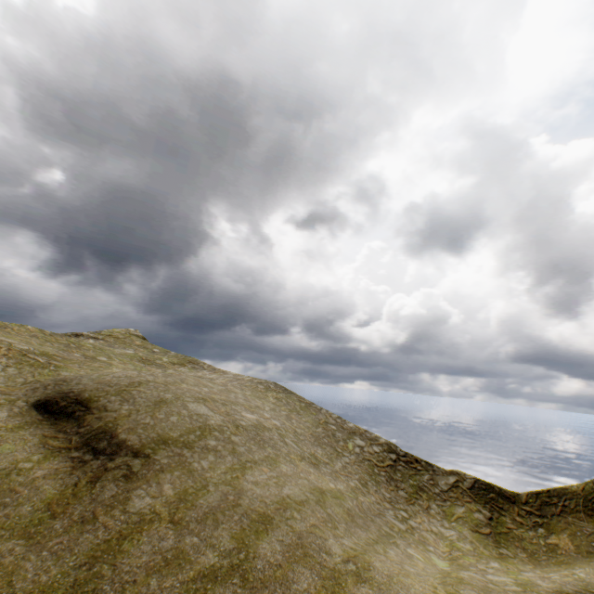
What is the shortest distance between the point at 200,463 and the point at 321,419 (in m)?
19.7

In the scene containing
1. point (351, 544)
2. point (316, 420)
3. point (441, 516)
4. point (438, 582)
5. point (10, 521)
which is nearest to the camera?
point (10, 521)

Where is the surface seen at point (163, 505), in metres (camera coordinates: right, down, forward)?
(-4.95, 7.74, 11.03)

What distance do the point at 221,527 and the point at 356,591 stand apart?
4.85 m

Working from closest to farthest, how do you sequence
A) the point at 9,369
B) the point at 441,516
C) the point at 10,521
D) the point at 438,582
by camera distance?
1. the point at 10,521
2. the point at 438,582
3. the point at 9,369
4. the point at 441,516

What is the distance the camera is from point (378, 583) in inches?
393

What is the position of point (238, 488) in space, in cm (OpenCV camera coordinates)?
(-257, 835, 1294)

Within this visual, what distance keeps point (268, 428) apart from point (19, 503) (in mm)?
14338

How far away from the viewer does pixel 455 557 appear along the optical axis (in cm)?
1825

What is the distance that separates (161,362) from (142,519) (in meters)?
31.2

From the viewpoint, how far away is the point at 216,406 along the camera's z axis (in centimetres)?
2062

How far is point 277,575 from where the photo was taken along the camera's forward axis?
920 centimetres

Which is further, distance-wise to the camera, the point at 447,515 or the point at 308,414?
the point at 308,414

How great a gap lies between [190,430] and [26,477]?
21.6 feet

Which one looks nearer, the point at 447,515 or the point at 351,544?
the point at 351,544

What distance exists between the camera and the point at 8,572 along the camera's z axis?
8109 mm

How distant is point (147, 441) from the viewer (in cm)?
1411

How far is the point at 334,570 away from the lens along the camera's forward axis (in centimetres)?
1012

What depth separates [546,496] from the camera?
2392 centimetres

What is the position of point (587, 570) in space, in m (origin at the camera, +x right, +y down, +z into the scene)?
(16.88, 15.86, 17.23)

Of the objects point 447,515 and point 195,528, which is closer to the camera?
point 195,528

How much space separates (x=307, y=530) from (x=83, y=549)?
752 centimetres

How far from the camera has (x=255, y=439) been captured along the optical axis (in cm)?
1870
